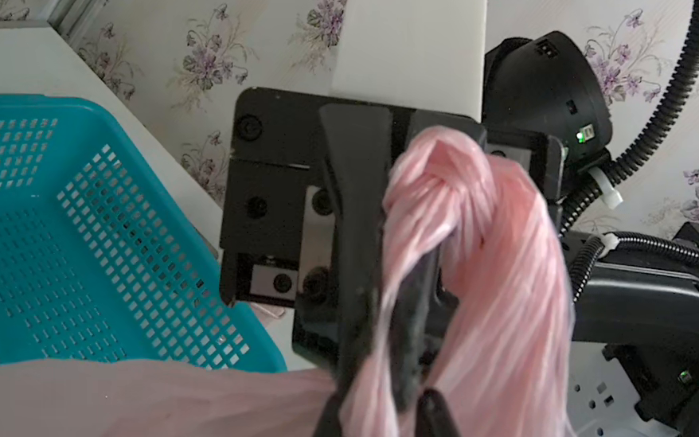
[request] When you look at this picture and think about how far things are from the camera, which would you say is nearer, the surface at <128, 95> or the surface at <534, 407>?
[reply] The surface at <534, 407> is closest.
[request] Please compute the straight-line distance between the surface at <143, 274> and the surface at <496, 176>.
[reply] Estimated: 53.8 cm.
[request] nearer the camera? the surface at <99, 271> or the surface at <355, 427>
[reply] The surface at <355, 427> is closer to the camera.
